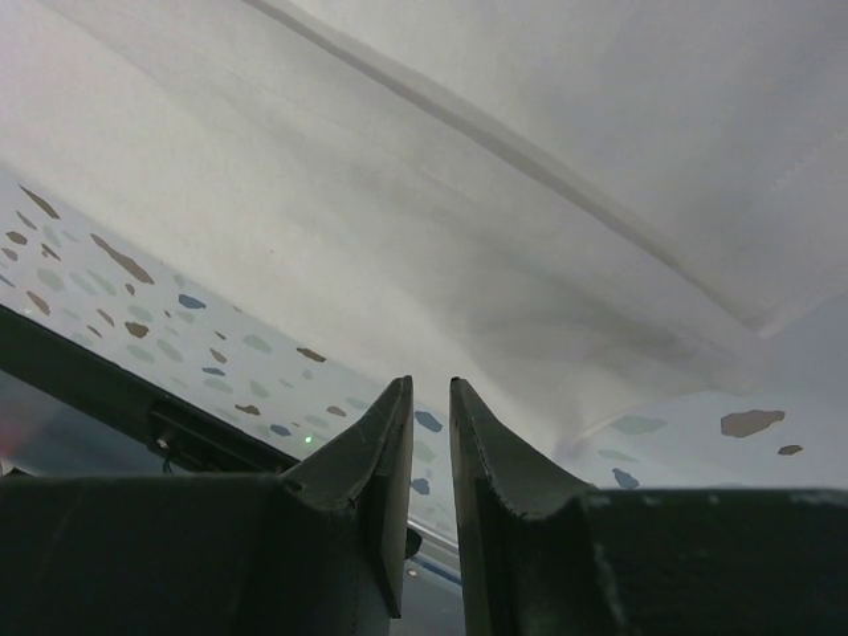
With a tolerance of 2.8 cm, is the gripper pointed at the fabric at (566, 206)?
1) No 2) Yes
1
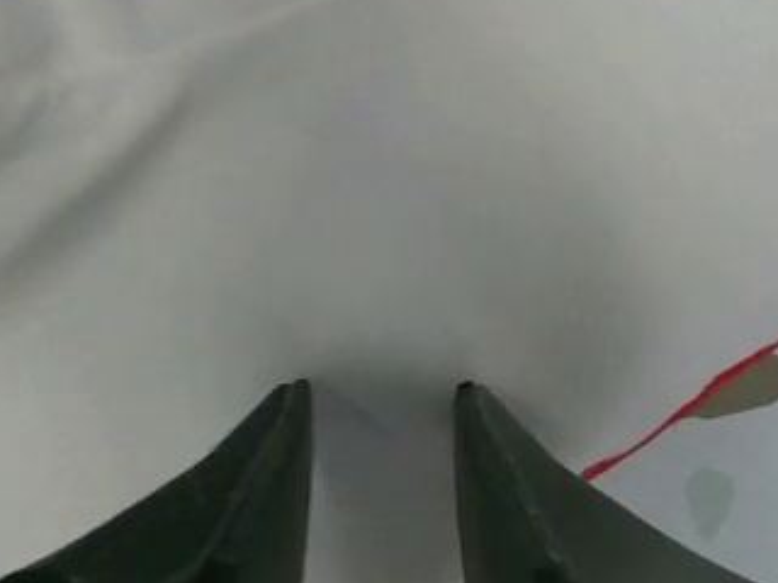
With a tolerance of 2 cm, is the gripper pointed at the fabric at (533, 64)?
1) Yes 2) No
2
